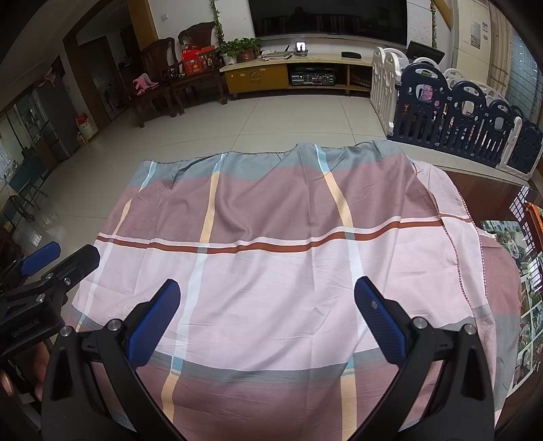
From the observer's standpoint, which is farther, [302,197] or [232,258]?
[302,197]

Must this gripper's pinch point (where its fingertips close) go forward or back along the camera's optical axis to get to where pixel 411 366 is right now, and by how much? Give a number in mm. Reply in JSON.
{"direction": "back", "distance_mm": 89}

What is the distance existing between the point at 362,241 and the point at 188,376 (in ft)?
0.851

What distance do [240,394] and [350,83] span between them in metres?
2.270

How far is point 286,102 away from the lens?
1696 millimetres

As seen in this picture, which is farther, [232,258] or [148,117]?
[148,117]

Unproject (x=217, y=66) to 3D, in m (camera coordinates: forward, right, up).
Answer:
(1.648, -0.521, 1.558)

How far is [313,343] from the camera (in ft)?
0.588

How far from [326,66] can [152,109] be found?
2384mm

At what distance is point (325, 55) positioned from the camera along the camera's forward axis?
5.227ft

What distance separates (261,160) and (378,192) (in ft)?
0.697

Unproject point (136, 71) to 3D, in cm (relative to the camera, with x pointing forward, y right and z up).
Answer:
(286.0, -277.7, 311.9)

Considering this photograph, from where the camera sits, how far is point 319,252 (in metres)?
0.237

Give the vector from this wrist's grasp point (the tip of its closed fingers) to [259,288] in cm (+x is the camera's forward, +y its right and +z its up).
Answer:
(9.9, -1.3, -4.0)

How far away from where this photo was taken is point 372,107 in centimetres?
151.9

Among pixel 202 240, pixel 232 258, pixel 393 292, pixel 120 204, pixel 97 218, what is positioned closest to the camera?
pixel 393 292

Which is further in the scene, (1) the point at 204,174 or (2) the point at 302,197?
(1) the point at 204,174

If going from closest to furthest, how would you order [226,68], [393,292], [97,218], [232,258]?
[393,292]
[232,258]
[97,218]
[226,68]

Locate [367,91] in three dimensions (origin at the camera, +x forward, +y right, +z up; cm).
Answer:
(169.8, 102.2, 134.2)

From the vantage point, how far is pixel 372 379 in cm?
14.3

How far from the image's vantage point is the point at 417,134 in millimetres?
1052

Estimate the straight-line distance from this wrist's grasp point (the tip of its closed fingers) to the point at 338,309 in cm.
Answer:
11.1

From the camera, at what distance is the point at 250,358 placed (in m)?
0.178

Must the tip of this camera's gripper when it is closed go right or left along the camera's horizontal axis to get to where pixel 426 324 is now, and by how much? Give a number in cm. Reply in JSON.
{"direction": "right", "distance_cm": 6.0}

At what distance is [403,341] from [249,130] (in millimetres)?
1562

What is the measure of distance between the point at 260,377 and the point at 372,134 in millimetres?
1502

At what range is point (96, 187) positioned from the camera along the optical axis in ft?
4.618
